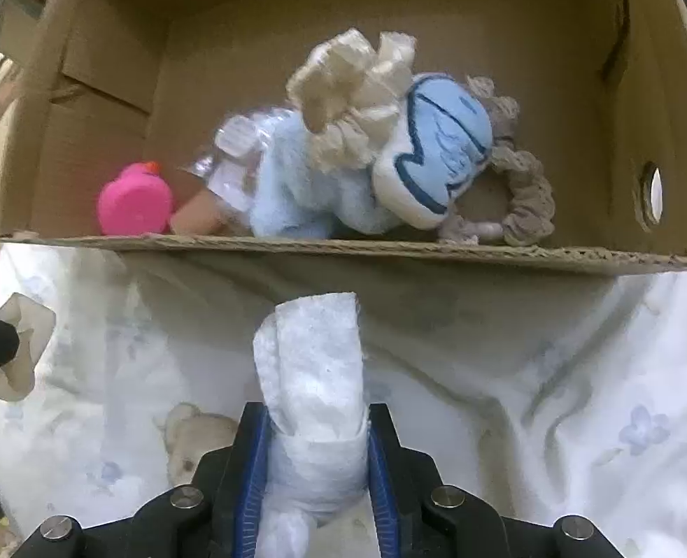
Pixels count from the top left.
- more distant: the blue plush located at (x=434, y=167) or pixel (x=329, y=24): pixel (x=329, y=24)
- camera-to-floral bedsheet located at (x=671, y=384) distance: 13.7cm
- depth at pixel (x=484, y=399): 15.2cm
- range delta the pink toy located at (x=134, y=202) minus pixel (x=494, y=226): 3.7cm
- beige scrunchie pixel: (x=528, y=202)
